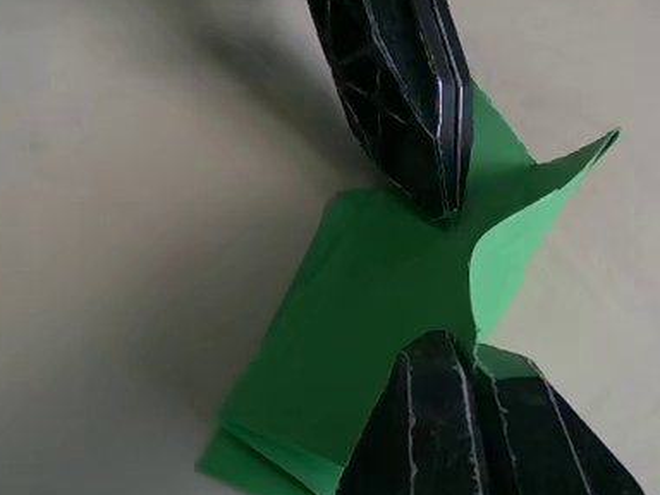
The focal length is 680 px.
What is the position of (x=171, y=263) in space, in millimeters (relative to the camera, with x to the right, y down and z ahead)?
(-30, 3, 132)

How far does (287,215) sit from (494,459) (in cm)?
9.2

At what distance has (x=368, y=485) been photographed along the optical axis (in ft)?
0.210

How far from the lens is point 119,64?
0.518ft

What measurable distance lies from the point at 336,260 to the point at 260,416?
0.133ft

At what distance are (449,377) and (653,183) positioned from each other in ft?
0.521

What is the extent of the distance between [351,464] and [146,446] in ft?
0.174

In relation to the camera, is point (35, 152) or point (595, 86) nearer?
point (35, 152)

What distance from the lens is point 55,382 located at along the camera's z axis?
0.362 ft

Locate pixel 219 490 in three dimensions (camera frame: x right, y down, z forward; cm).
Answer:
(-1.8, 3.9, 10.9)

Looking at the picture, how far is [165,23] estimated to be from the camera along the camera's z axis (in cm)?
17.2

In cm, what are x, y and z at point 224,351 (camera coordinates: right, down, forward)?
(-1.9, 1.9, 12.5)

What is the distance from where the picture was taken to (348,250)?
0.147 metres

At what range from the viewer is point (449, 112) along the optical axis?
0.476 ft

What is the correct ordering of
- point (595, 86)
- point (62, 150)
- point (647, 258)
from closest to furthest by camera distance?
1. point (62, 150)
2. point (647, 258)
3. point (595, 86)

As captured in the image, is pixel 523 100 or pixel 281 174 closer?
pixel 281 174

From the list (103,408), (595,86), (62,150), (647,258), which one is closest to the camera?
(103,408)

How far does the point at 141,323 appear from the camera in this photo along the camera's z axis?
122mm

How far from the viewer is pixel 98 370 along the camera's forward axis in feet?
0.375

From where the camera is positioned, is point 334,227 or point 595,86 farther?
point 595,86

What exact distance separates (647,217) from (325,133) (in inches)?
3.92

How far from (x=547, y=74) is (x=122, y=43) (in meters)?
0.131

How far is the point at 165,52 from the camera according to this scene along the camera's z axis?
166 mm
